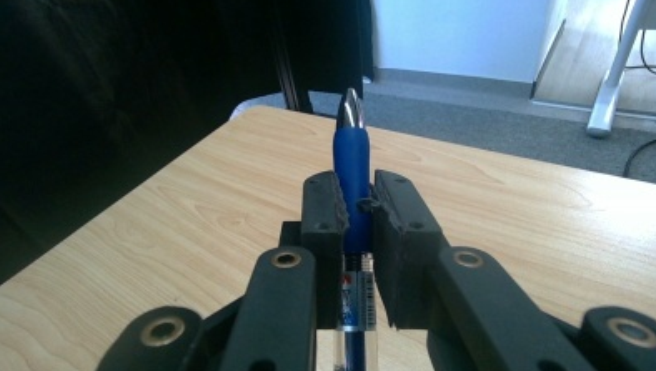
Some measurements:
Say which is more distant from the camera: the surface at <610, 140> or the surface at <258, 281>. Tell me briefly.
Answer:
It's the surface at <610, 140>.
I'm wondering how far the surface at <566, 268> is from the surface at <52, 273>. Tell me briefly.
Answer:
Best guess: 46.0cm.
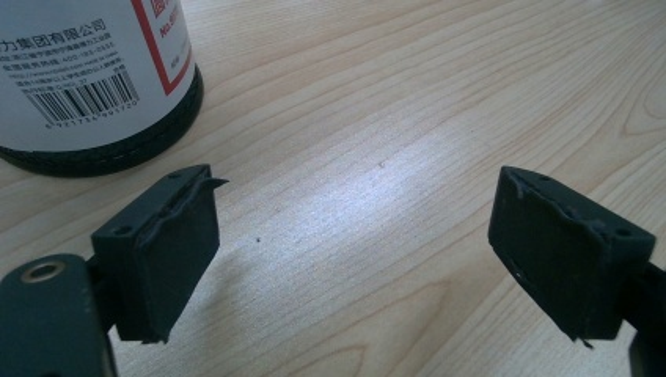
I'm wondering how far the surface at <162, 68> is from the surface at <415, 263>. Tell me briefly.
Answer:
Best guess: 11.4cm.
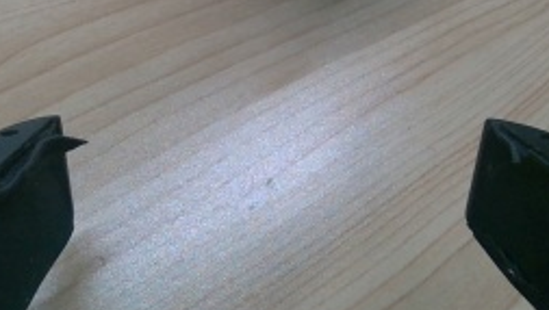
I'm wondering how far the surface at <179, 306> is from the surface at <346, 241>. Tell me briefly.
Answer:
Best guess: 4.8cm.
